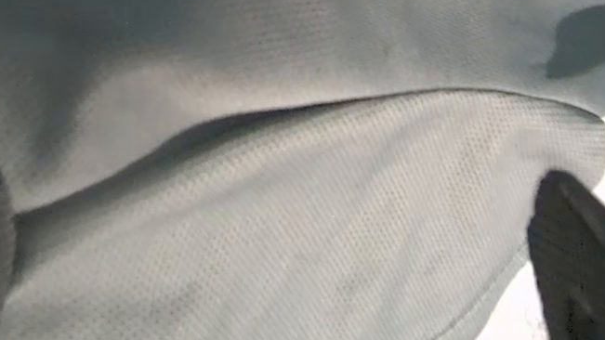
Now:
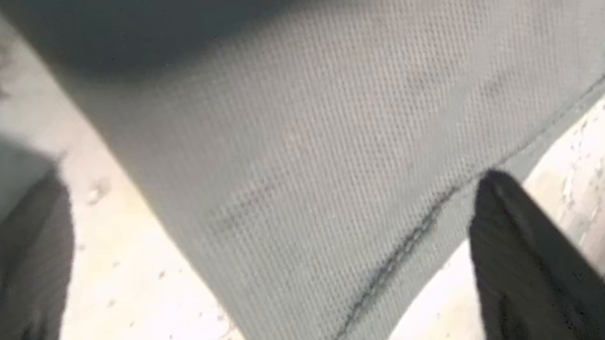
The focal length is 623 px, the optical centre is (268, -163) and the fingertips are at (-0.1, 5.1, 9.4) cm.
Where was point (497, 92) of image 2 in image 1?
[432, 272]
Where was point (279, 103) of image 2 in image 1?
out of view
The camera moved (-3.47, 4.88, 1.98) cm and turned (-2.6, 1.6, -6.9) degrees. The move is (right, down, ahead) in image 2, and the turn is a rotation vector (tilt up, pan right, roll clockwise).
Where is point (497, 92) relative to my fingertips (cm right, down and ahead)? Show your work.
Match in image 1: (432, 272)
Lens distortion: small, but non-square pixels can throw off triangulation
Depth ≈ 14.3 cm
Right of the camera ≈ 5.3 cm
Down from the camera ≈ 5.4 cm
From the fingertips = (right, down, depth) − fingertips = (5.3, 5.4, 14.3) − (-0.1, 5.1, 9.4) = (5.4, 0.3, 4.9) cm
Between the fingers? no
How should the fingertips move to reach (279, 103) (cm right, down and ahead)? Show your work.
Match in image 1: out of view, so can't triangulate
Depth ≈ 10.5 cm
Right of the camera ≈ 0.2 cm
Down from the camera ≈ 4.2 cm
From the fingertips = (right, down, depth) − fingertips = (0.2, 4.2, 10.5) − (-0.1, 5.1, 9.4) = (0.3, -0.9, 1.1) cm
Between the fingers? maybe
